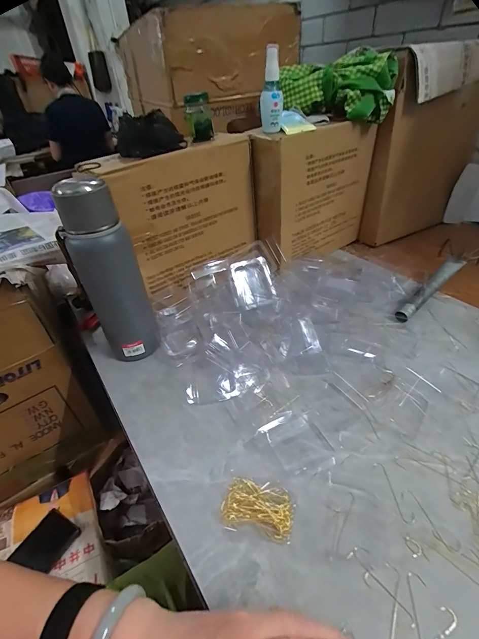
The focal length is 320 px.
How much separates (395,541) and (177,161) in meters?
0.57

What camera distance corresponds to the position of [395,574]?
0.947 ft

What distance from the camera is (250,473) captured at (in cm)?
37.1

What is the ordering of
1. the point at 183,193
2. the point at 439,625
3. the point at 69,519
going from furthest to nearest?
the point at 69,519, the point at 183,193, the point at 439,625

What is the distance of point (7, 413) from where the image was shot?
60.6cm

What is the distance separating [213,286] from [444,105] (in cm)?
62.5

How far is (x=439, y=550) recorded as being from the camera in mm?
301

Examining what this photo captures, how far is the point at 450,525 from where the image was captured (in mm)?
315

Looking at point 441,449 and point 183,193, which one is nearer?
point 441,449

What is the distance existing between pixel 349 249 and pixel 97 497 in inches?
31.44

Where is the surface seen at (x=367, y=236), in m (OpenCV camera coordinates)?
(0.323, -0.208, 0.802)

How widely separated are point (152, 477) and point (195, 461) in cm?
5.2

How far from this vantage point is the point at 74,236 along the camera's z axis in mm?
399

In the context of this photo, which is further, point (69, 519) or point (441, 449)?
point (69, 519)

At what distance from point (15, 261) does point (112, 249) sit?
0.641ft

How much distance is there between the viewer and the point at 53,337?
587mm

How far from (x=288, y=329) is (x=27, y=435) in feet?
1.88

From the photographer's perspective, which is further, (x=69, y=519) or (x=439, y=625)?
(x=69, y=519)

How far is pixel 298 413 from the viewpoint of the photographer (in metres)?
0.43

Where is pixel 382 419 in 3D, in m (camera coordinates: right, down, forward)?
(0.185, 0.129, 0.412)

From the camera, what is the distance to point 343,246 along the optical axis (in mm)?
802

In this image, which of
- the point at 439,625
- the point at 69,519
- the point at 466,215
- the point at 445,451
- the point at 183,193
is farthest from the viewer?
the point at 466,215

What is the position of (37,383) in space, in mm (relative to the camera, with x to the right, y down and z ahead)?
(-389, 122, 612)
